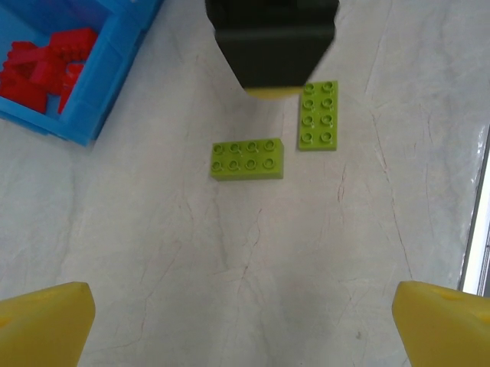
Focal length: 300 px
- To slide the red lego at 72,45 away from the green brick at 249,160, which way do I push it, left or right, from the camera's view?
- Left
- Sliding the red lego at 72,45 straight sideways out of the frame, which way is the shorter trip, left or right?
- Left
- Sweeping your gaze up the frame from its lower edge, which would you notice first, the red lego at 72,45 or the green brick at 249,160?
- The green brick
